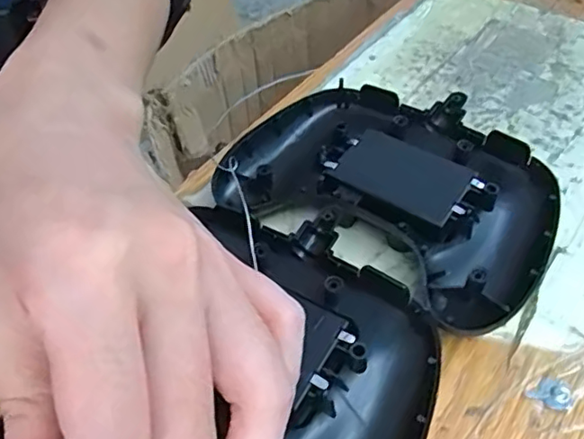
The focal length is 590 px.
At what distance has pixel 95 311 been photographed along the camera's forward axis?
0.121 metres

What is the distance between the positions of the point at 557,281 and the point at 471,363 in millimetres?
49

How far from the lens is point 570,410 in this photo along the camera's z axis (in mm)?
183

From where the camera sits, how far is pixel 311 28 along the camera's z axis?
0.880 m

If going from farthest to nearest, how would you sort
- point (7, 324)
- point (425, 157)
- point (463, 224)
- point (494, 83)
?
point (494, 83)
point (425, 157)
point (463, 224)
point (7, 324)

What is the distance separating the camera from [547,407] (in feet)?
0.604

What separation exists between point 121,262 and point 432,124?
6.71 inches

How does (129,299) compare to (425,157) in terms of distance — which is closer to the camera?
(129,299)

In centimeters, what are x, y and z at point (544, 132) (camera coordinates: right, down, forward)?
(11.6, -4.0, 26.9)

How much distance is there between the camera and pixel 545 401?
0.186 m

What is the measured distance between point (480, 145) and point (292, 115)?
0.082 m

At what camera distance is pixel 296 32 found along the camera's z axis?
0.858 m

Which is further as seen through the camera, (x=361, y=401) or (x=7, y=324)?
(x=361, y=401)

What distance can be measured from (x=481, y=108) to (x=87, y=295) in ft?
0.726

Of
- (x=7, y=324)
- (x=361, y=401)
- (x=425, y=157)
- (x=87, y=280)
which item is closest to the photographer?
(x=87, y=280)

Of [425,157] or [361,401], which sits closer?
[361,401]

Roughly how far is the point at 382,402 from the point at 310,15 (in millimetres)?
779

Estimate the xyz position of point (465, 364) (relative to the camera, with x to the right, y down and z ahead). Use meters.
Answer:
(0.058, 0.049, 0.196)

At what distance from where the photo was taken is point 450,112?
0.255m

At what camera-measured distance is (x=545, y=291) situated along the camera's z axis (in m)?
0.210

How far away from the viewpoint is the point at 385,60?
1.011ft

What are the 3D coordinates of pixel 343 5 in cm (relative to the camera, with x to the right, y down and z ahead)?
(7.5, -31.3, 85.7)

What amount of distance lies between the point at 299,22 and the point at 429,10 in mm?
555
